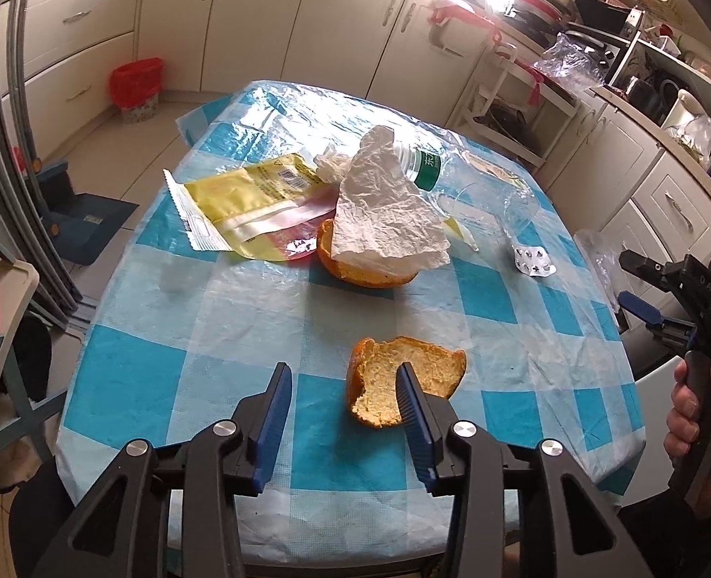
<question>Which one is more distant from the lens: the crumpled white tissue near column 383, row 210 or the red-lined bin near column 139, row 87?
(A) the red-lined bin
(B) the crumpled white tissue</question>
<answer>A</answer>
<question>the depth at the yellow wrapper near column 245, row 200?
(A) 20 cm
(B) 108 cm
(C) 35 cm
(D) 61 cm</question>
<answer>A</answer>
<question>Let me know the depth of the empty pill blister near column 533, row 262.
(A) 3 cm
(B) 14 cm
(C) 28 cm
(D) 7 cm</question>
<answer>C</answer>
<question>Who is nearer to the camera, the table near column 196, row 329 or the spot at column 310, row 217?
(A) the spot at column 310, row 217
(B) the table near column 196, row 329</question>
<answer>B</answer>
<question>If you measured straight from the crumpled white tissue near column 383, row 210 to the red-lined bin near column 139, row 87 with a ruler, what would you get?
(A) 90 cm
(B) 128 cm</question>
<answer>B</answer>
